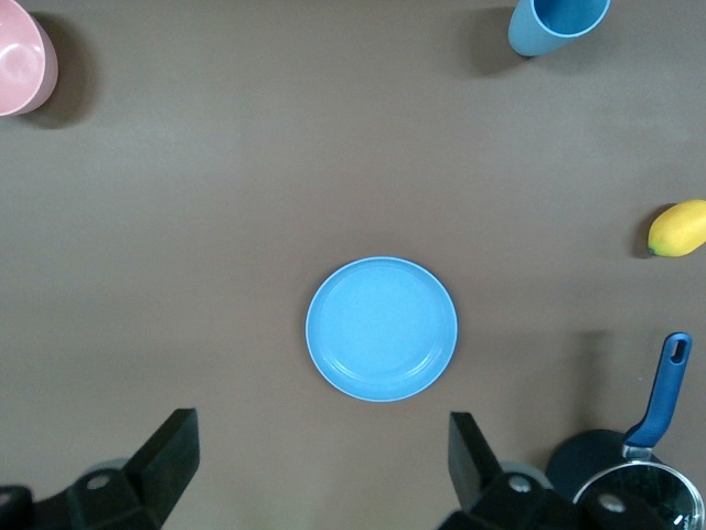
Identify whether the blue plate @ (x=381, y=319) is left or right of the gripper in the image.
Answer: Right
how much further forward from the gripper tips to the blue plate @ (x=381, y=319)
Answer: Roughly 40.6 cm
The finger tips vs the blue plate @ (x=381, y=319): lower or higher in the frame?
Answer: Lower
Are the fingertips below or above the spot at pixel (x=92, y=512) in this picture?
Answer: Above
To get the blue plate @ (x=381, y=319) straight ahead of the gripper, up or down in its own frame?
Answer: Down
